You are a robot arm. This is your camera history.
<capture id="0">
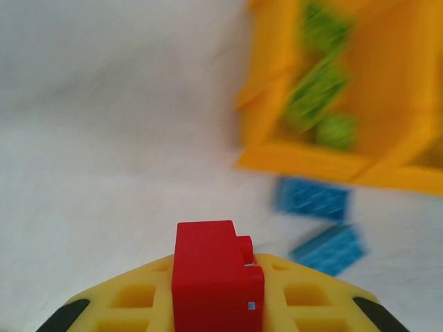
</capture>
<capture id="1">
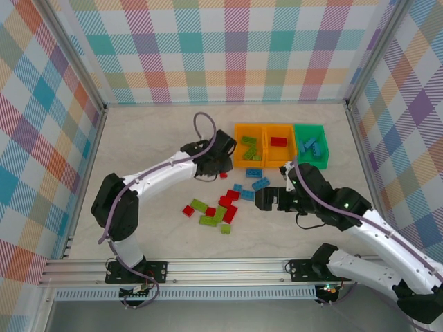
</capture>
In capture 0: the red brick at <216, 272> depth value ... 6.3 cm
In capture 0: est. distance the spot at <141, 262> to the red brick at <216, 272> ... 16.2 cm
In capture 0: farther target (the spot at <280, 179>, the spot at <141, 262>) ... the spot at <280, 179>
